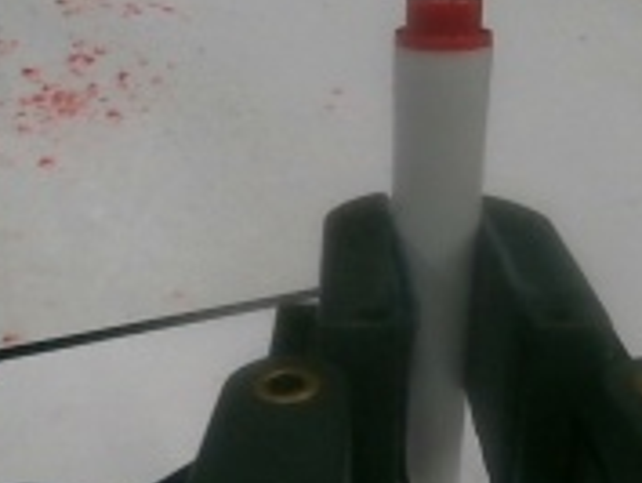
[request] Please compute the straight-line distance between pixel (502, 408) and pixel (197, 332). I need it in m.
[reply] About 0.123 m
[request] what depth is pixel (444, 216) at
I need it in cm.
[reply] About 9.0 cm
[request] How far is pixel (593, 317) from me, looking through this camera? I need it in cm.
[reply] About 7.5 cm
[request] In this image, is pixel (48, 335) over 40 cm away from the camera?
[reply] No
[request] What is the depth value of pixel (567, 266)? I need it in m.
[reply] About 0.084 m
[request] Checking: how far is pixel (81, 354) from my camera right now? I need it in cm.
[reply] About 18.3 cm
